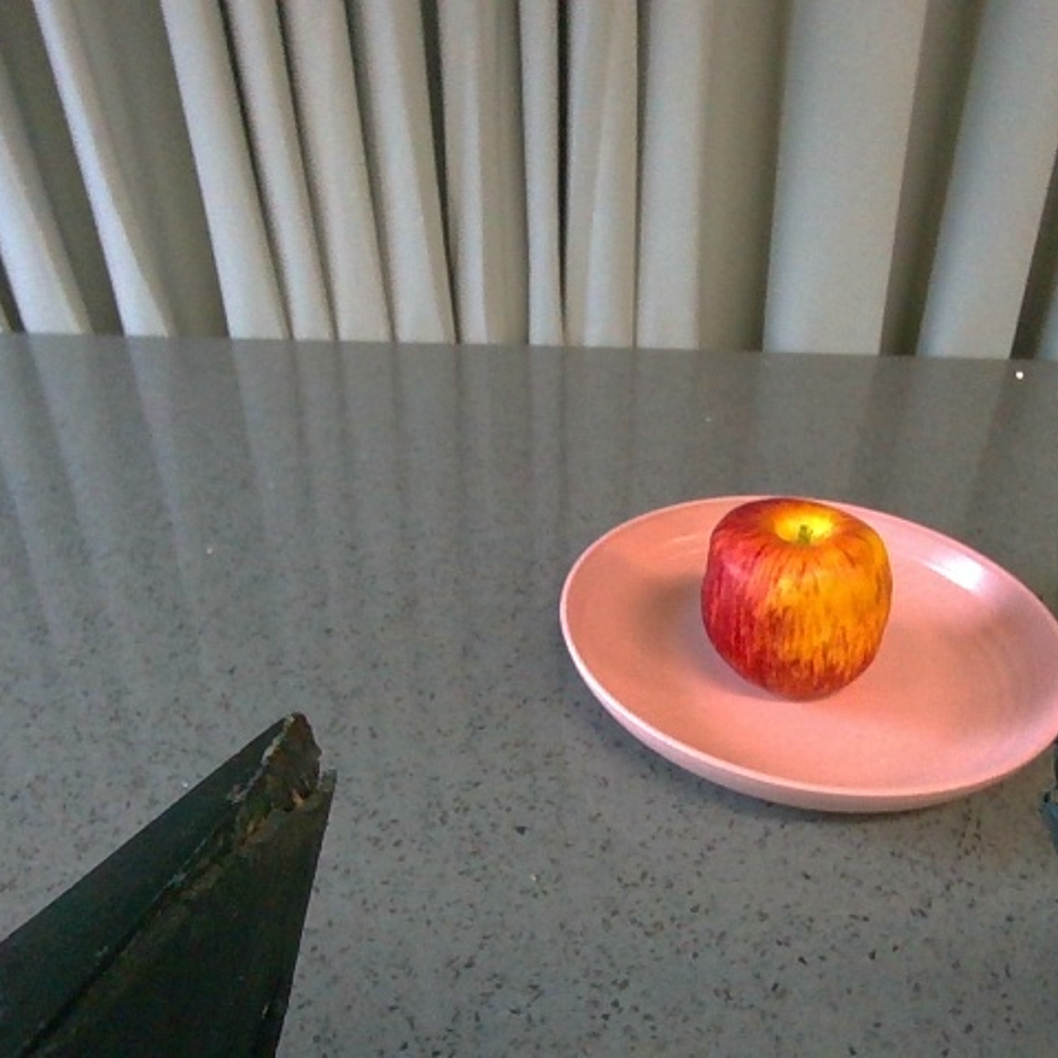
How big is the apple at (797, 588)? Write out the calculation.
Actual size ~ 7.4 cm
Edges: (777, 693), (814, 500)
Size in the image = sqrt((814 - 777)**2 + (693 - 500)**2) = 197 px
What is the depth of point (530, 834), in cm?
27.8
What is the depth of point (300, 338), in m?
0.731
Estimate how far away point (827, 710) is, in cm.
32.7
